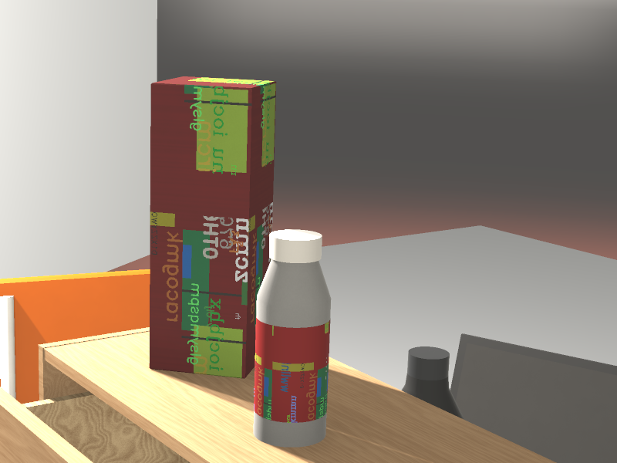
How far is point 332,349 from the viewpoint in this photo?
4571mm

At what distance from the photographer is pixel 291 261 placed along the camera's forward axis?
0.638 m

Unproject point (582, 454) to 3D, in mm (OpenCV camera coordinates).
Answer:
(274, 223, 1137)

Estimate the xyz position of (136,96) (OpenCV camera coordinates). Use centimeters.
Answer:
(-87.5, -68.3, 577.0)

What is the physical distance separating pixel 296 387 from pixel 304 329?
34mm

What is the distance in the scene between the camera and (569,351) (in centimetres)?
465.7

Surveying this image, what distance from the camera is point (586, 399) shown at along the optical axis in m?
1.143

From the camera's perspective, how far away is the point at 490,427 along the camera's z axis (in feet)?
3.910

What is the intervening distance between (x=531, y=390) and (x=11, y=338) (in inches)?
50.58

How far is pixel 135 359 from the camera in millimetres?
797

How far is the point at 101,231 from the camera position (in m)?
5.604

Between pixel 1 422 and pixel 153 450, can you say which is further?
pixel 153 450

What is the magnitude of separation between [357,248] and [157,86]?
18.579 ft

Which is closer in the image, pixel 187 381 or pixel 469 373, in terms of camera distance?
pixel 187 381

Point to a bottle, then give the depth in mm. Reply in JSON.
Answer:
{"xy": [292, 343], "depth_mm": 641}

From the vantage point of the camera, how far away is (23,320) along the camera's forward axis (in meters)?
2.194

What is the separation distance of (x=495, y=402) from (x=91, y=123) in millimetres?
4452

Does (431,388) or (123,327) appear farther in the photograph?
(123,327)
